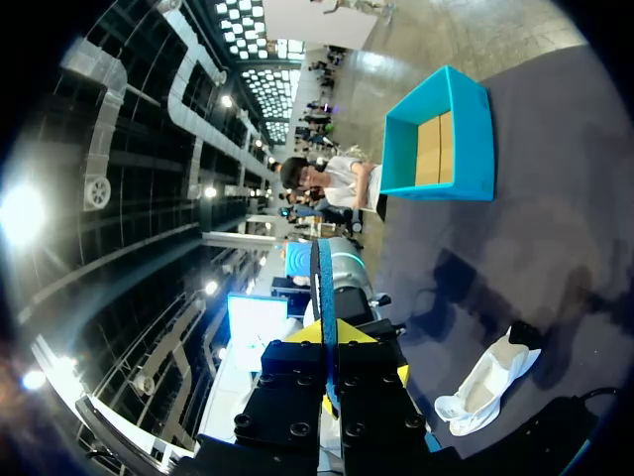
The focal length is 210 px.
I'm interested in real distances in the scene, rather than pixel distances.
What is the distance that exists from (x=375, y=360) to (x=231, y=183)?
787.8 centimetres

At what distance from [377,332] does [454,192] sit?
1.129 ft

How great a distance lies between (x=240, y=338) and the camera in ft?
6.71

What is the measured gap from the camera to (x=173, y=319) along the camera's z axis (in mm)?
3945

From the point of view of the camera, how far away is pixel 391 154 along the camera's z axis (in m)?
0.65

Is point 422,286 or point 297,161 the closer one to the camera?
point 422,286

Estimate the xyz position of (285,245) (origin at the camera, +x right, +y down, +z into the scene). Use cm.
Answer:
(-76.0, 2.8, 346.3)

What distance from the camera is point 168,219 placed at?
4.19m

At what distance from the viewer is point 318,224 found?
14.850ft

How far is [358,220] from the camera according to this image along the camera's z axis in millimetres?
3674

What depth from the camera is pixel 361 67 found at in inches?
151.13

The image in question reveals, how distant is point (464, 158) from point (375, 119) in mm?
3450

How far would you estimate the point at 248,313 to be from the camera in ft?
6.62

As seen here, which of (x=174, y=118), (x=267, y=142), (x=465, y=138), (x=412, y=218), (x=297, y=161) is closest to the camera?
(x=465, y=138)

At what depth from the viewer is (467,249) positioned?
436mm

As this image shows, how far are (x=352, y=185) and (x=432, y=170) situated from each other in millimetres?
1140

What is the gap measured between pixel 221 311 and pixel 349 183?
644.7 cm

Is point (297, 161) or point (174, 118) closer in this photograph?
point (297, 161)

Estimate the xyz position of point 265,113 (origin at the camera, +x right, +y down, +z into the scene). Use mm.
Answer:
(-2489, -4988, 6601)

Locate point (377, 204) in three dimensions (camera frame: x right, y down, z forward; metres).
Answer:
(0.371, -0.308, 1.600)

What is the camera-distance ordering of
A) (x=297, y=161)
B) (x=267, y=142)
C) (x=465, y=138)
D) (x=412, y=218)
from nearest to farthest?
(x=465, y=138), (x=412, y=218), (x=297, y=161), (x=267, y=142)

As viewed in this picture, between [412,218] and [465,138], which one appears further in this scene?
[412,218]

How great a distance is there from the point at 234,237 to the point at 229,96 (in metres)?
4.87
